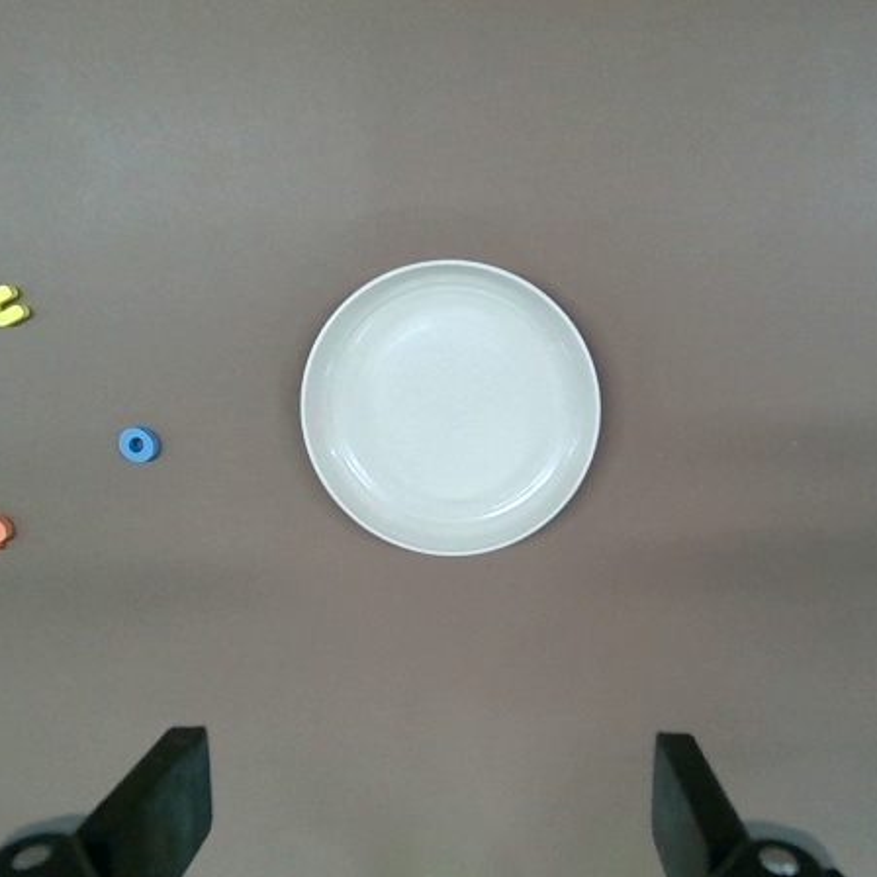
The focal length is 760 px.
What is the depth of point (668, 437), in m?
0.53
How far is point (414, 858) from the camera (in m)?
0.63
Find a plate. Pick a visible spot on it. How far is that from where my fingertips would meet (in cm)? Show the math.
Where the fingertips would meet: at (438, 748), depth ≈ 16.4 cm
Plate: at (451, 396), depth ≈ 51.8 cm
Forward = object depth − fingertip depth = 51.8 − 16.4 = 35.4 cm
Right of the fingertips ≈ -1.5 cm
Down from the fingertips ≈ -11.2 cm
Distance = √(forward² + right² + down²) = √(35.4² + (-1.5)² + (-11.2)²) = 37.2 cm
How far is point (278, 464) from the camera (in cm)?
54.0
